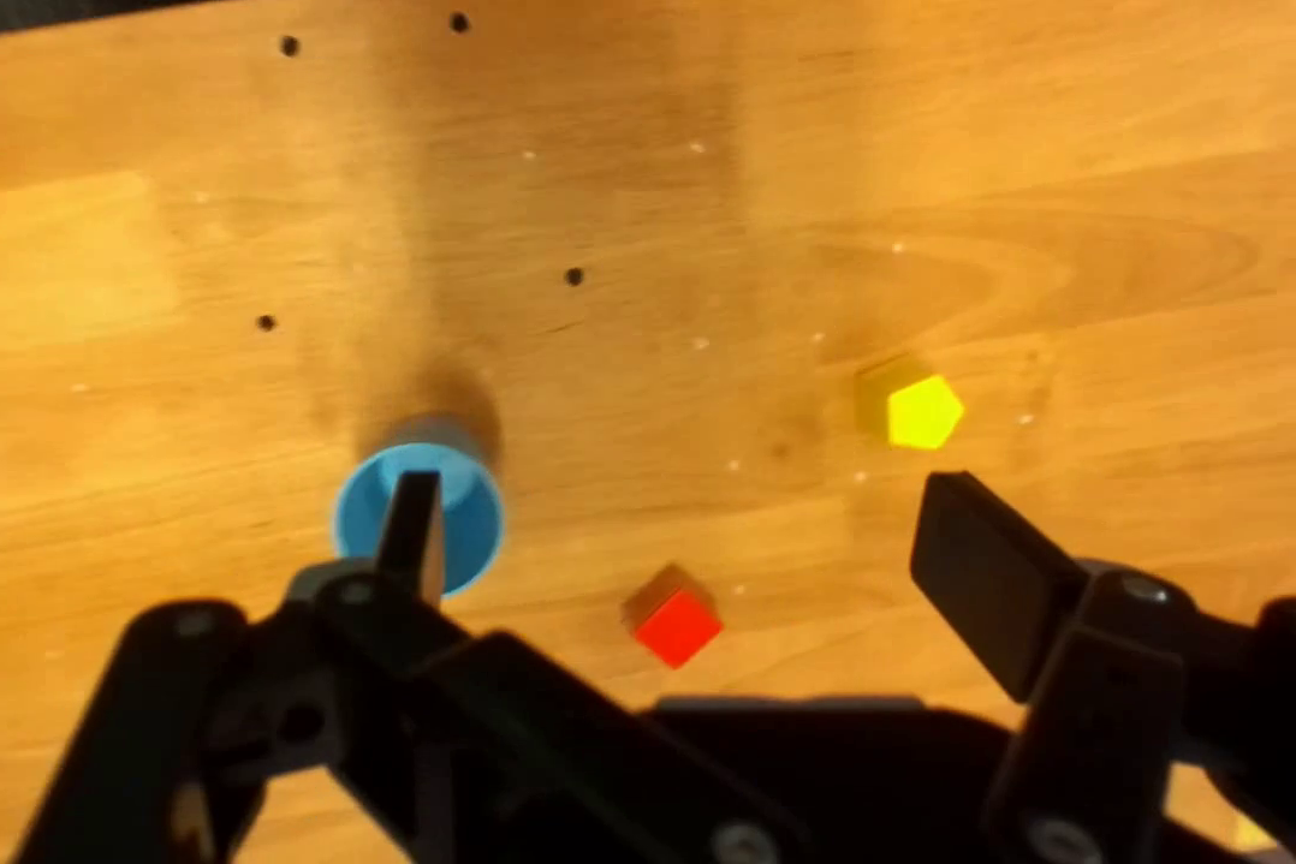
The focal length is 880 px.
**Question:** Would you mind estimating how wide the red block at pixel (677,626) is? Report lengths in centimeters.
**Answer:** That'd be about 5.3cm.

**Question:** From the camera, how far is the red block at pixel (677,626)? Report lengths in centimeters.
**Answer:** It's roughly 52.6cm from the lens.

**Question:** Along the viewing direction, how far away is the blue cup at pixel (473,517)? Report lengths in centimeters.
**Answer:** The camera is 47.3cm from the blue cup at pixel (473,517).

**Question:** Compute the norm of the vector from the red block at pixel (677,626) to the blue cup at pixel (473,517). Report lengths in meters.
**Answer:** Approximately 0.147m.

